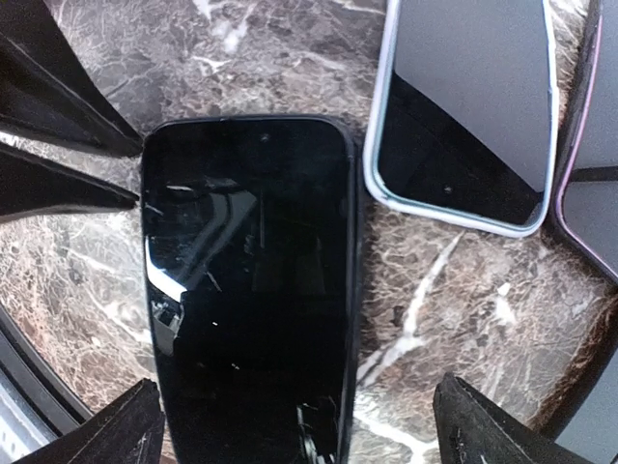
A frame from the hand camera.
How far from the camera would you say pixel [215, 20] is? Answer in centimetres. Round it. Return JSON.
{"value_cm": 13}
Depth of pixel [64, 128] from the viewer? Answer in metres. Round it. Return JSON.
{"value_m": 0.09}
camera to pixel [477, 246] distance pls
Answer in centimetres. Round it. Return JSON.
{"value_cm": 12}
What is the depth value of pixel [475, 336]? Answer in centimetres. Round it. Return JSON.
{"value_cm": 12}
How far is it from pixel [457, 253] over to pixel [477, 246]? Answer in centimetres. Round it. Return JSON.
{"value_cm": 1}
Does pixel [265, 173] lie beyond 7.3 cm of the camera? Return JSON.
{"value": true}
